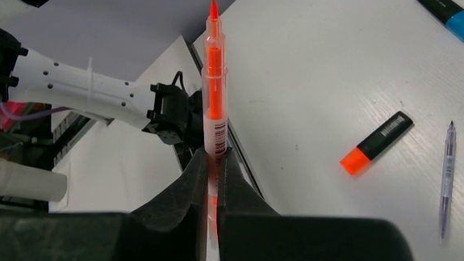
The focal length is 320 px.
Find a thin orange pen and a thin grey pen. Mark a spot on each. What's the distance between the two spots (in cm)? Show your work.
Thin orange pen: pixel (215, 98), depth ≈ 12.0 cm
Thin grey pen: pixel (446, 178), depth ≈ 36.3 cm
Gap across the image ≈ 26.9 cm
Depth gap = 36.3 − 12.0 = 24.3 cm
Straight-line distance = √(gap across the image² + depth gap²) = √(26.9² + 24.3²) = 36.3 cm
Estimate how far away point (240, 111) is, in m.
0.598
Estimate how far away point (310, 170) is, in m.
0.472
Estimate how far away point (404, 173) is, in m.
0.394
